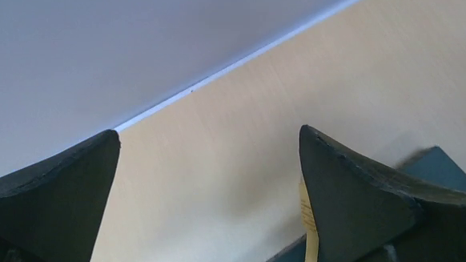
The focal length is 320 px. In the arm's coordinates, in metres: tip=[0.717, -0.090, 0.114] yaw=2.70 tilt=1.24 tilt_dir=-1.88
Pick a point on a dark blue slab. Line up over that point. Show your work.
Dark blue slab: pixel (434, 167)
Where the gripper would land: (249, 157)
Gap right in the image ≈ 0.107 m
Gap up in the image ≈ -0.013 m
Image right, in the arm's axes = (cos(yaw), sin(yaw)) = (cos(2.70), sin(2.70)) = (-0.904, 0.427)
Image up, in the arm's axes = (-sin(yaw), cos(yaw)) = (-0.427, -0.904)
Move = gap right × image right + gap up × image up = 0.107 × (-0.904, 0.427) + (-0.013) × (-0.427, -0.904) = (-0.091, 0.057) m
New position = tip + move = (0.717, -0.090) + (-0.091, 0.057) = (0.626, -0.033) m
Distance to move = √((-0.091)² + 0.057²) = 0.107 m
Lined up already (within 0.02 m)? 0.107 ≥ 0.02, so no
